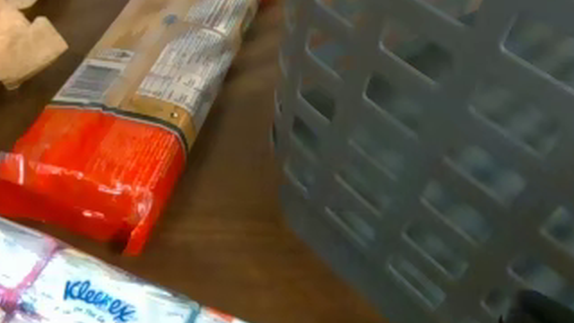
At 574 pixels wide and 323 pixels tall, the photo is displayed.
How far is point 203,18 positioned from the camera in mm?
382

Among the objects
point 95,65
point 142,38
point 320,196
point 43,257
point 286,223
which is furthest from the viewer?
point 142,38

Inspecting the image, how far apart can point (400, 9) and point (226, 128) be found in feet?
0.610

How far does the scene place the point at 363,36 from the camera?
0.203 meters

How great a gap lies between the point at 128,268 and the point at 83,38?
190 mm

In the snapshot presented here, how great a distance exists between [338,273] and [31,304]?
6.13 inches

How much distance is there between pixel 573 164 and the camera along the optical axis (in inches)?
6.46

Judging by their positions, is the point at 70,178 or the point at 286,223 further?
the point at 286,223

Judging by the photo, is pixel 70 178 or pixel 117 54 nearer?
pixel 70 178

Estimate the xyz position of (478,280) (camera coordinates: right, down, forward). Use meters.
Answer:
(0.066, 0.041, 0.216)

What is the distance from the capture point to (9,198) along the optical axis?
0.272m

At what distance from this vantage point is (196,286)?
0.272 metres

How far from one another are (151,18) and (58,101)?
0.100m

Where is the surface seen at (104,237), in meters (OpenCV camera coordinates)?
(-0.088, 0.037, 0.277)

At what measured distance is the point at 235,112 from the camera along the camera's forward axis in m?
0.367

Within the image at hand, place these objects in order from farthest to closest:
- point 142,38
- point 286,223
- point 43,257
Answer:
point 142,38
point 286,223
point 43,257

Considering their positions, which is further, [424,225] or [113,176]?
[113,176]

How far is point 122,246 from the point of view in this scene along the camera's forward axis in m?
0.277

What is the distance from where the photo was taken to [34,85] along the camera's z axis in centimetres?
34.4

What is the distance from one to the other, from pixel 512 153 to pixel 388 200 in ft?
0.211

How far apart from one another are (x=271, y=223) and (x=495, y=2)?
18.0 cm

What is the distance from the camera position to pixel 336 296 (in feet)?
0.945

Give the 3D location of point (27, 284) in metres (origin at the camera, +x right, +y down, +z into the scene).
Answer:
(-0.082, 0.039, 0.179)
